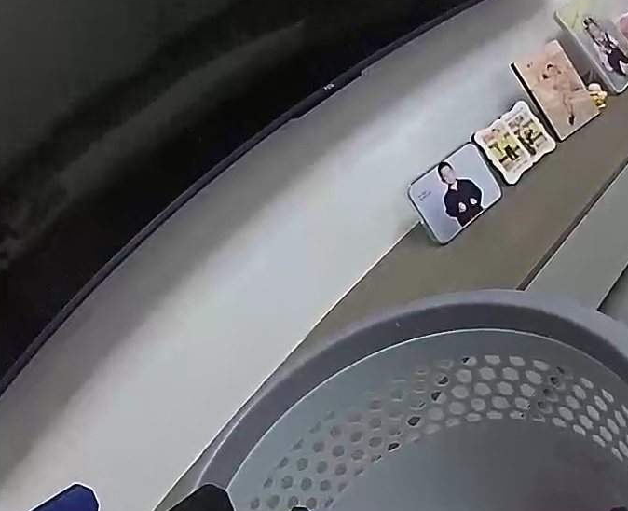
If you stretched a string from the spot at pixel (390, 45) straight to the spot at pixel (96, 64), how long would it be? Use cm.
It's about 46.5 cm.
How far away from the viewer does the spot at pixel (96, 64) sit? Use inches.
Roughly 26.2 in from the viewpoint.
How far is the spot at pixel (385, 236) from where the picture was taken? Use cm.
Close to 104.5 cm.
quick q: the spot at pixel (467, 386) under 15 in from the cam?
yep
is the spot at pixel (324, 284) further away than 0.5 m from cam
yep
